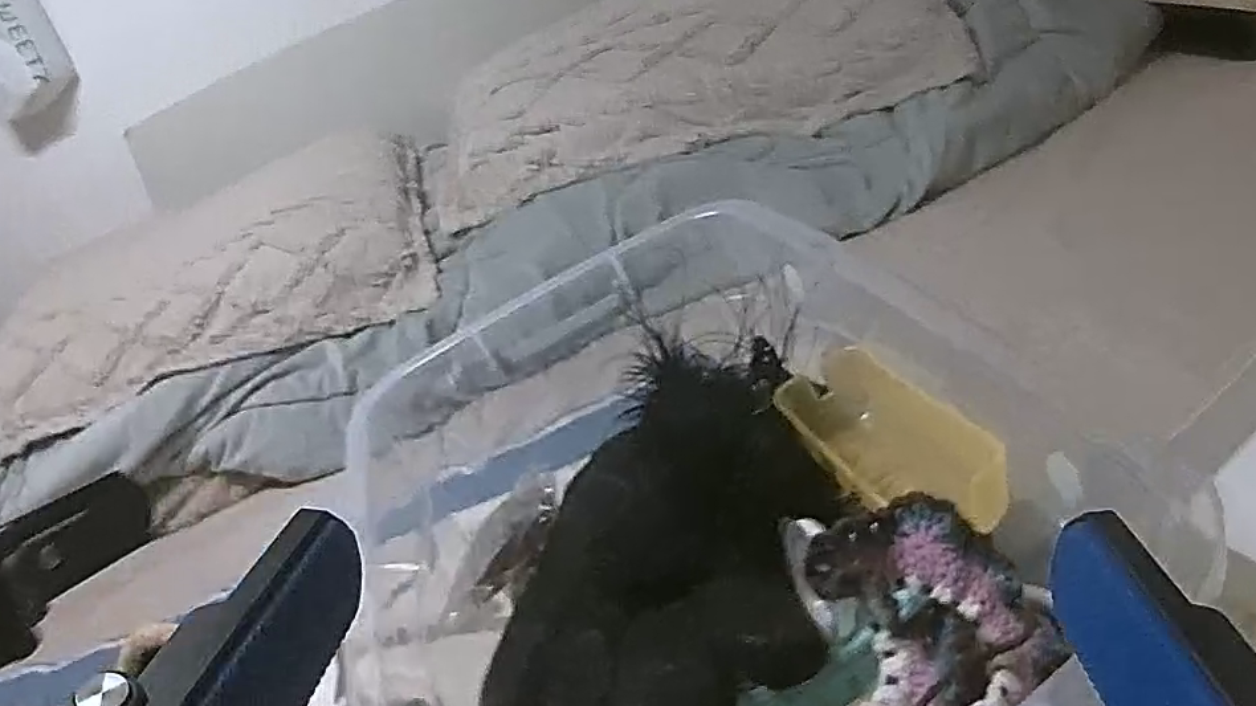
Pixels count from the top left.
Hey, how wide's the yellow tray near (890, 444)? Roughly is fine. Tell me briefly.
The span of the yellow tray near (890, 444) from edge to edge is 0.05 m.
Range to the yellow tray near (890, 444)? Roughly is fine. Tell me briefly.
The yellow tray near (890, 444) has a depth from the camera of 0.34 m.
